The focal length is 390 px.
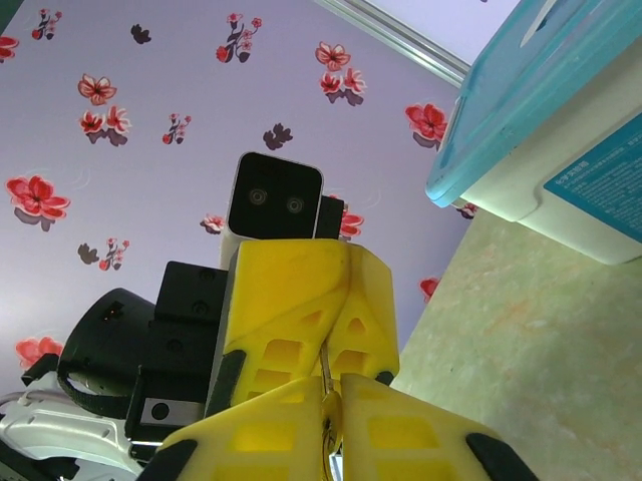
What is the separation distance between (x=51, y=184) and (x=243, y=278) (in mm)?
802

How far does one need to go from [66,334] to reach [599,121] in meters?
0.840

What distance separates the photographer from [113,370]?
200 millimetres

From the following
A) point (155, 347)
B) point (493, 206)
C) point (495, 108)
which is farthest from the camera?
point (493, 206)

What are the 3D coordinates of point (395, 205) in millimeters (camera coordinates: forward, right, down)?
(782, 144, -71)

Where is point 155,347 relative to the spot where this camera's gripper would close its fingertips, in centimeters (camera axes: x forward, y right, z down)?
(5.4, -6.5, 0.4)

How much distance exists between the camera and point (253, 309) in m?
0.095

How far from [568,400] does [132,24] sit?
0.912m

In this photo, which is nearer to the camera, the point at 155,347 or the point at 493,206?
the point at 155,347

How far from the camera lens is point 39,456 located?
1.099ft

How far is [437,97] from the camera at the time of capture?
2.630 ft

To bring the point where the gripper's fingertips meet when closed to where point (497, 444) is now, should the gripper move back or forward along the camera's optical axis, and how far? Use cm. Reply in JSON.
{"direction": "back", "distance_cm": 3.2}

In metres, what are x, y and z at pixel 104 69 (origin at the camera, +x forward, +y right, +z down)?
(0.747, -0.423, -0.332)

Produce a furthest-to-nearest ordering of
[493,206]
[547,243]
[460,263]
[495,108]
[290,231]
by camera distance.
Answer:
[460,263], [547,243], [493,206], [495,108], [290,231]

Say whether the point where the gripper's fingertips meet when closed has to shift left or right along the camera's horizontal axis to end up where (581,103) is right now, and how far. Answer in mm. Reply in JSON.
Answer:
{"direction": "right", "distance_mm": 156}

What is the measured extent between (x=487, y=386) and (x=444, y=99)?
23.34 inches

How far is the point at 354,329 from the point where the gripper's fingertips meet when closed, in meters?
0.016

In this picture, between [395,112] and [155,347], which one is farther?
[395,112]

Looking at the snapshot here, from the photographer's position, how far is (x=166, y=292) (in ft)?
0.508

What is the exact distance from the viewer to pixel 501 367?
1.381ft

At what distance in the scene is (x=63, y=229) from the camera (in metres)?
0.723

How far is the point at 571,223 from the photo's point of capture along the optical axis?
1.040ft

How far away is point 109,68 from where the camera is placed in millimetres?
748

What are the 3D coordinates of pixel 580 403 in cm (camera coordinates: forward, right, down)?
(30.8, 20.5, 12.9)

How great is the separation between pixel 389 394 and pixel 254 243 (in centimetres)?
5.3

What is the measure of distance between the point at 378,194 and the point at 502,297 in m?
0.353

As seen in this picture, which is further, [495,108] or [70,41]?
[70,41]
